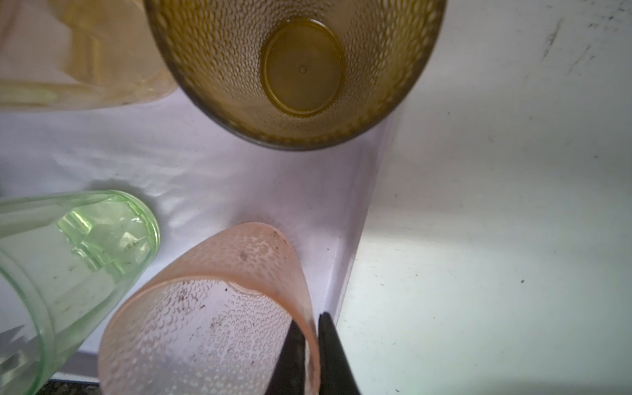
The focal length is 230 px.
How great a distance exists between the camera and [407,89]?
6.1cm

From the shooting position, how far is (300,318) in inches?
3.00

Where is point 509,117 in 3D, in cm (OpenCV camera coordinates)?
(11.8, -4.6, 14.1)

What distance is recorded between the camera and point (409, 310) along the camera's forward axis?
171 mm

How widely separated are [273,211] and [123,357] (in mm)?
89

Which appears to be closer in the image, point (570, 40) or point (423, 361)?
point (570, 40)

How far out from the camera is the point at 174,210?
0.144 m

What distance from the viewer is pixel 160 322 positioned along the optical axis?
4.00 inches

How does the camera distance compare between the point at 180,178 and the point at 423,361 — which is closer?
the point at 180,178

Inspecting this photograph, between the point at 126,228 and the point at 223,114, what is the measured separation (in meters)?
0.105

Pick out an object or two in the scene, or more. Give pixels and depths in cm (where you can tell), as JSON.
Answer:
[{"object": "peach glass", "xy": [205, 328]}, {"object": "tray", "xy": [234, 169], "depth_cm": 13.9}]

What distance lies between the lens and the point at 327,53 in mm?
126

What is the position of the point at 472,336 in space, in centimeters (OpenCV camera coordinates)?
(11.8, 9.8, 17.9)

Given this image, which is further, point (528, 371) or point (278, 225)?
point (528, 371)

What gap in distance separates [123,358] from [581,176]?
0.856 ft

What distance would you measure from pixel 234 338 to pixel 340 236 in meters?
0.082

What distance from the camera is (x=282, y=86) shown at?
12.8 centimetres

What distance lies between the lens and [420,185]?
0.489 ft
